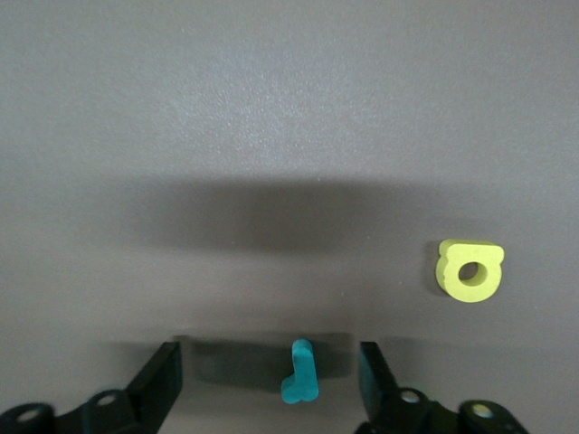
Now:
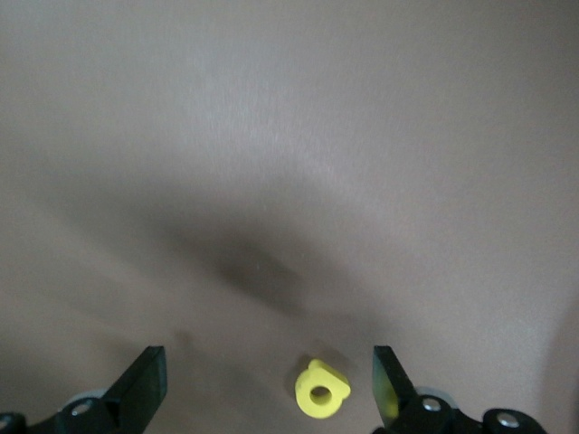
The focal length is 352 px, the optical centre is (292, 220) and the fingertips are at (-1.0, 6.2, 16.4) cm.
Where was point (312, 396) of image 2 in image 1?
[462, 280]
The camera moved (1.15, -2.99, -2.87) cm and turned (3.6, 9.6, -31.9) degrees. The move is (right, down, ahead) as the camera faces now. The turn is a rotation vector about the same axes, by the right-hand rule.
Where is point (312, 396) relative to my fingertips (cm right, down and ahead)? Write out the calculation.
Match in image 1: (462, 280)
Lens distortion: small
Corrected for the turn = (462, 280) rotated by (-3.6, -9.6, 31.9) degrees = (340, 361)
Shift in y = 361 - 396 = -35 px
Pixels from centre = 361 - 220 = 141 px
Depth = (focal length × move down - pixels from centre × move ahead) / shift = (352 × (-2.99) - 141 × (-2.87)) / (-35) = (-1052.48 - (-404.67)) / (-35) = -647.81 / (-35) = 18.5 cm
Right of the camera = (x - centre x) × depth / focal length = (312 - 292) × 18.5 / 352 = 1.1 cm
Down from the camera = (y - centre y) × depth / focal length = (396 - 220) × 18.5 / 352 = 9.2 cm
Offset = (right, down, depth) - fingertips = (1.1, 9.2, 18.5) - (-1.0, 6.2, 16.4) = (2.1, 3.0, 2.1) cm
Between the fingers? no
